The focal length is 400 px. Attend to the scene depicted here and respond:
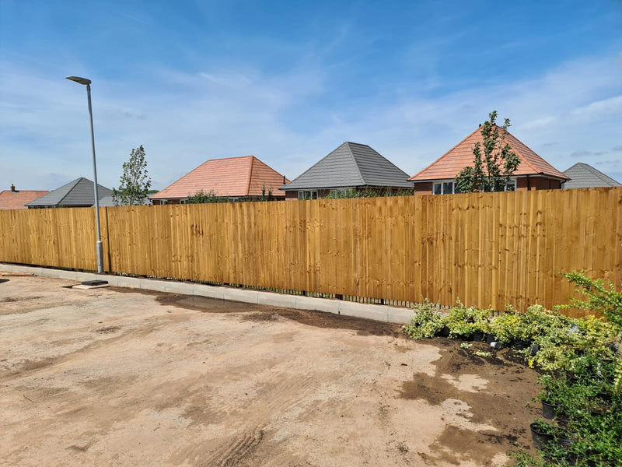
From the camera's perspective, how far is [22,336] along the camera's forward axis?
25.5ft

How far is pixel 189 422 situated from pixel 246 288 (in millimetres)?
6370

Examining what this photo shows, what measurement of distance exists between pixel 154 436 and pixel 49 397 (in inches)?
78.6

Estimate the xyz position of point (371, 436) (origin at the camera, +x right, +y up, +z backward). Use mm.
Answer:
(614, -2064, -4078)

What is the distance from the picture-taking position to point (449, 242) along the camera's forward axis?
7.78 meters

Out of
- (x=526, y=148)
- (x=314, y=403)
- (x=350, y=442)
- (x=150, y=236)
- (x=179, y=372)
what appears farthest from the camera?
(x=526, y=148)

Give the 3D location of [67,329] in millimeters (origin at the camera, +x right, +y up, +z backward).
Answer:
(-5005, -1972, -8219)

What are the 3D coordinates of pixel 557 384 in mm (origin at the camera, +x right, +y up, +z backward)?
(2809, -1712, -4555)

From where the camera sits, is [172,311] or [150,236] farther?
[150,236]

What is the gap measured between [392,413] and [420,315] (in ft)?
10.5

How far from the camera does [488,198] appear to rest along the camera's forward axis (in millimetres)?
7340

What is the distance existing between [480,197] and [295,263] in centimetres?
441

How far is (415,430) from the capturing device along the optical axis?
4.18 meters

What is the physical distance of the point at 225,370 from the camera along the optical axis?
19.3 ft

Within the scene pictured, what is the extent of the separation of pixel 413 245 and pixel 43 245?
1543 centimetres

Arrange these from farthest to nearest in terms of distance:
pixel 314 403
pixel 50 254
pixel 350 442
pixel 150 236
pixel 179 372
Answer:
pixel 50 254
pixel 150 236
pixel 179 372
pixel 314 403
pixel 350 442

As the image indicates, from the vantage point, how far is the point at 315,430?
4.20 meters

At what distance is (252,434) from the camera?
4145 mm

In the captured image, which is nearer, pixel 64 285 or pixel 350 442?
pixel 350 442

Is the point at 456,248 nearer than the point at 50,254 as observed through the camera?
Yes

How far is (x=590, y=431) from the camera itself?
3.81m

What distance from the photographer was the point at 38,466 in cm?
367

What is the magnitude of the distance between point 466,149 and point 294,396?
74.3 ft
